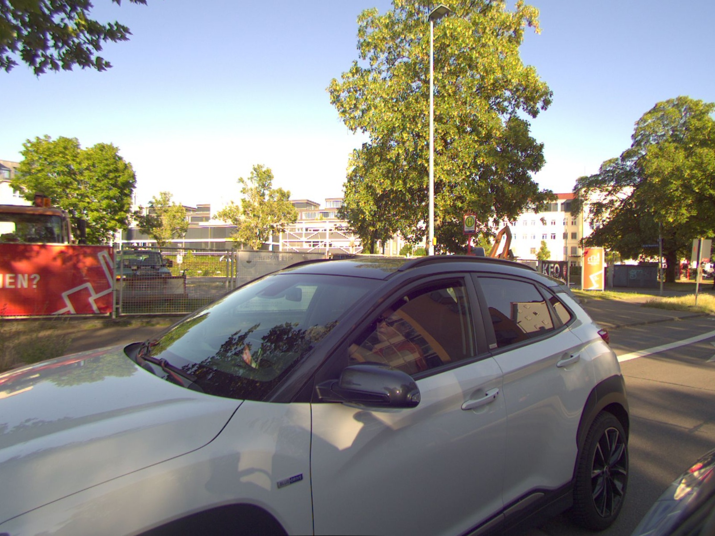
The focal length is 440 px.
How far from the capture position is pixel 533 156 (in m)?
15.7

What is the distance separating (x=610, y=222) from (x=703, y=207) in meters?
18.1

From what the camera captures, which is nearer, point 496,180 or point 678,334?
point 678,334

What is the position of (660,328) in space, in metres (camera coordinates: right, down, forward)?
(8.21, 1.56, 12.61)

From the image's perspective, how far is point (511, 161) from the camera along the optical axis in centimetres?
1724

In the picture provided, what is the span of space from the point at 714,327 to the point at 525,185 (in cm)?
681

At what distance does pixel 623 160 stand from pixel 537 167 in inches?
1232

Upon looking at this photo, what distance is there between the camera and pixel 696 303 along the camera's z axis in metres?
19.1

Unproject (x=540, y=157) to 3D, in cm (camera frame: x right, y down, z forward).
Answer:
(625, -366, 1558)

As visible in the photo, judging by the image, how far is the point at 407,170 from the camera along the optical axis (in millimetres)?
17064

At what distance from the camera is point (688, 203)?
22.6 meters

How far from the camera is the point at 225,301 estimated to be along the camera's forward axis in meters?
2.48

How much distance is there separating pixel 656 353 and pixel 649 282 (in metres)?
31.1

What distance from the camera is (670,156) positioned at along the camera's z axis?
21.6m

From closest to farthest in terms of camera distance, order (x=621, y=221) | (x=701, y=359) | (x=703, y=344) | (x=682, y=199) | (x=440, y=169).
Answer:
(x=701, y=359) < (x=703, y=344) < (x=440, y=169) < (x=682, y=199) < (x=621, y=221)

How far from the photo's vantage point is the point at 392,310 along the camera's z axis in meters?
3.74

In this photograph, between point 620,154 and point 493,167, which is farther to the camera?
point 620,154

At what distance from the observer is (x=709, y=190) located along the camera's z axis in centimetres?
2176

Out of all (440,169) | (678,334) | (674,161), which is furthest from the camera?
(674,161)

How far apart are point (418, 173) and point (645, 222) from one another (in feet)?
88.9

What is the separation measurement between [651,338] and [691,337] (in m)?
1.05

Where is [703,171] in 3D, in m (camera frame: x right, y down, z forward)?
(16.22, -4.36, 21.87)
